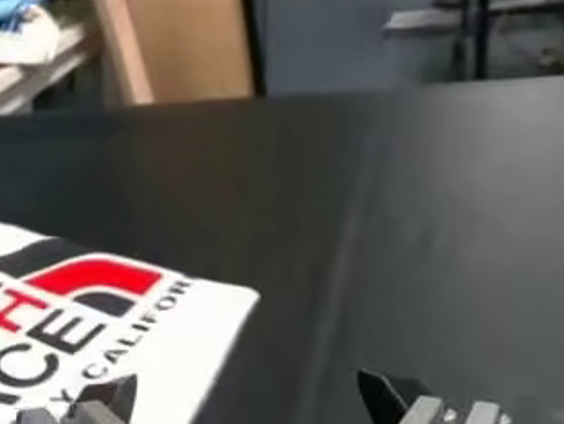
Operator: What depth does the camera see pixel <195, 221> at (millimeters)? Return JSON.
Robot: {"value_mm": 426}
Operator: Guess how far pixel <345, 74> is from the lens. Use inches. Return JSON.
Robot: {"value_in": 117.4}
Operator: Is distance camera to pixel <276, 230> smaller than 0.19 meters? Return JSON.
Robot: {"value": false}
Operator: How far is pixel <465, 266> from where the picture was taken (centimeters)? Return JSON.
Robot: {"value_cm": 34.2}
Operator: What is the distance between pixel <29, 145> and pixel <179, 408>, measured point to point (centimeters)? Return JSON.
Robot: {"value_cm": 42.7}
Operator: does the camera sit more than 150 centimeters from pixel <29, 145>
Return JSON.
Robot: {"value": false}
